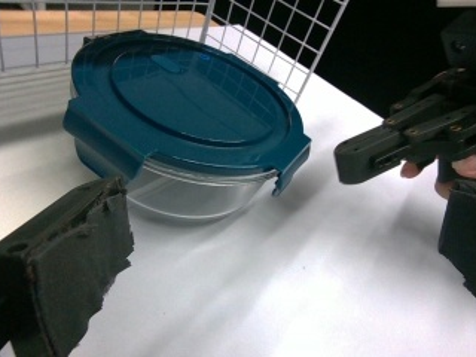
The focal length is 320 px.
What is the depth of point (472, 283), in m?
0.079
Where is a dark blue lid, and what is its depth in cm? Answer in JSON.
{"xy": [174, 106], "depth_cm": 19.4}
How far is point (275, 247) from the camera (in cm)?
24.8
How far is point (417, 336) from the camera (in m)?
0.234
